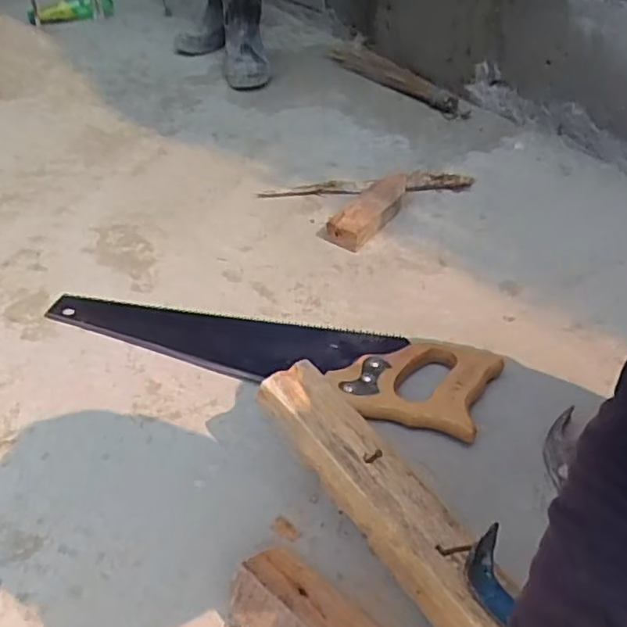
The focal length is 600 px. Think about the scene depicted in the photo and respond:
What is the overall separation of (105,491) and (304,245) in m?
0.46

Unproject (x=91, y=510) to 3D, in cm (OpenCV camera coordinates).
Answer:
(-20.3, 18.0, 54.5)

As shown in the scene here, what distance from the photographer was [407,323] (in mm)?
753

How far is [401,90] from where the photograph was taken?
4.372 feet

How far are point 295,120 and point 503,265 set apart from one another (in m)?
0.58

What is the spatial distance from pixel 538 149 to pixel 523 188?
14.1 cm

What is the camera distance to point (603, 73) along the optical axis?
1063 millimetres

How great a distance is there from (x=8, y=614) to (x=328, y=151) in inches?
34.82

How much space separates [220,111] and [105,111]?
0.821 feet

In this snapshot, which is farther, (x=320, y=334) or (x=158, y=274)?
(x=158, y=274)

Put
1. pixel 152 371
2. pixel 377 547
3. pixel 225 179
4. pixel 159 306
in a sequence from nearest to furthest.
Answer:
pixel 377 547, pixel 152 371, pixel 159 306, pixel 225 179

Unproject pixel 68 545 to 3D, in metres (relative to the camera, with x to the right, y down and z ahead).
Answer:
(-0.214, 0.202, 0.521)

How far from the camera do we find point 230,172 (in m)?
1.04

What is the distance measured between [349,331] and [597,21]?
0.76 m

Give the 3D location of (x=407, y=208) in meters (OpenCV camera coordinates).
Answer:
(0.151, -0.169, 0.958)

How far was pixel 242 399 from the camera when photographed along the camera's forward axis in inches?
25.77

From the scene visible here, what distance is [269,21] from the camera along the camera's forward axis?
1.82 metres

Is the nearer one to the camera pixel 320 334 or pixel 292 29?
pixel 320 334

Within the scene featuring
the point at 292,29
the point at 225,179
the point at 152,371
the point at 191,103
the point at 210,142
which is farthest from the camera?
the point at 292,29

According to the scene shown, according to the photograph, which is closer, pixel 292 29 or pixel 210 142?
pixel 210 142

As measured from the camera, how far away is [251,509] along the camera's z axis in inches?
21.54

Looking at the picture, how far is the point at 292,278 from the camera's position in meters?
0.82

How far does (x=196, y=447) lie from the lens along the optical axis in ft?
1.98
